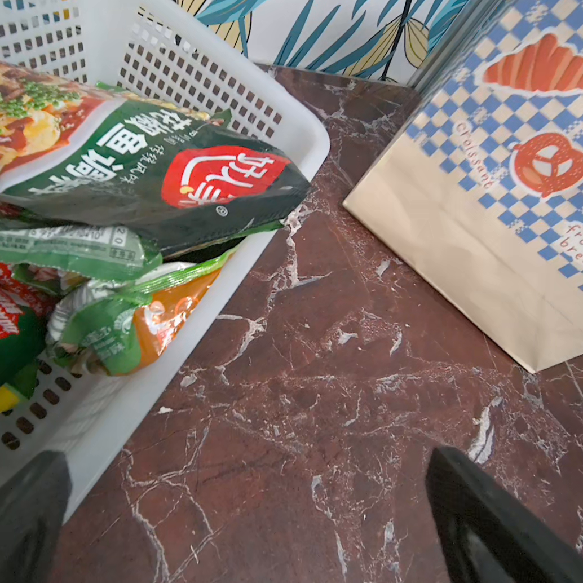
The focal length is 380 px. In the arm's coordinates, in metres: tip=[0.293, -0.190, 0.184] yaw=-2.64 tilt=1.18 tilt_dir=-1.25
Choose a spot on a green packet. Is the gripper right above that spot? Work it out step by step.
Green packet: pixel (110, 254)
Going straight down, the gripper lands at: (126, 525)
Gap right in the image: about -0.044 m
Gap up in the image: about 0.073 m
Image right, in the arm's axes = (cos(yaw), sin(yaw)) = (cos(-2.64), sin(-2.64)) = (-0.877, -0.481)
Image up, in the arm's axes = (-sin(yaw), cos(yaw)) = (0.481, -0.877)
Move = gap right * image right + gap up * image up = -0.044 * (-0.877, -0.481) + 0.073 * (0.481, -0.877) = (0.074, -0.043) m
Goal = tip + move = (0.293, -0.190) + (0.074, -0.043) = (0.367, -0.233) m
Length of the move = sqrt(0.074^2 + (-0.043)^2) = 0.086 m
Lined up (within 0.02 m)? 0.086 >= 0.02, so no
